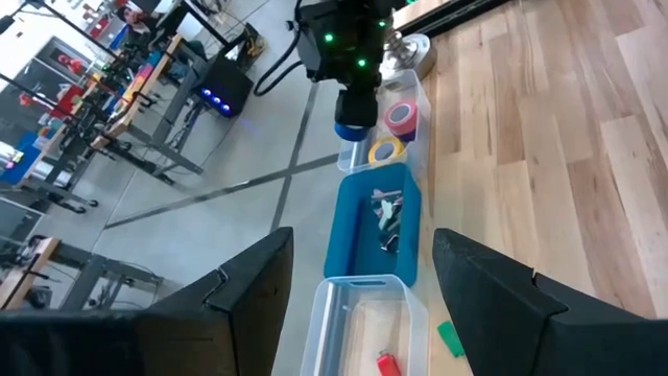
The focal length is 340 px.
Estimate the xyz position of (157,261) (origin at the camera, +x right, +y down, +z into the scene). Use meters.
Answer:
(-1.660, 0.653, 3.109)

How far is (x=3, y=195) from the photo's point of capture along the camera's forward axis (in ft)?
14.760

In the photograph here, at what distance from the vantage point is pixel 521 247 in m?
0.416

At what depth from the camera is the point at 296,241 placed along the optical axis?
6.694 ft

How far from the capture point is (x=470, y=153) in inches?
21.04

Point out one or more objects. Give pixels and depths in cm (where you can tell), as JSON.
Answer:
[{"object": "yellow tape roll", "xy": [385, 151]}, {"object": "pink tape roll", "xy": [401, 116], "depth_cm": 61.1}]

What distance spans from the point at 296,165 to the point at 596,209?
2.185m

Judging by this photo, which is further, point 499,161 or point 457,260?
point 499,161

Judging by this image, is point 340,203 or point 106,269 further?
point 106,269

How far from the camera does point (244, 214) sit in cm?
258.9

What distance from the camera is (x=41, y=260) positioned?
7.751ft

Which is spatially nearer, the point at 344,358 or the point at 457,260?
the point at 457,260

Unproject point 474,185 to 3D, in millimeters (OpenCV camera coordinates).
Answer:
(205, -8, 501)

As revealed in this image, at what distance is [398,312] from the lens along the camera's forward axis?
47.2cm

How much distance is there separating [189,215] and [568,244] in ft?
10.747

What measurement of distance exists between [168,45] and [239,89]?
0.827m

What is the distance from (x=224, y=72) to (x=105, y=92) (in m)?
1.198

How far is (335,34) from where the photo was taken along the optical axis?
411 millimetres
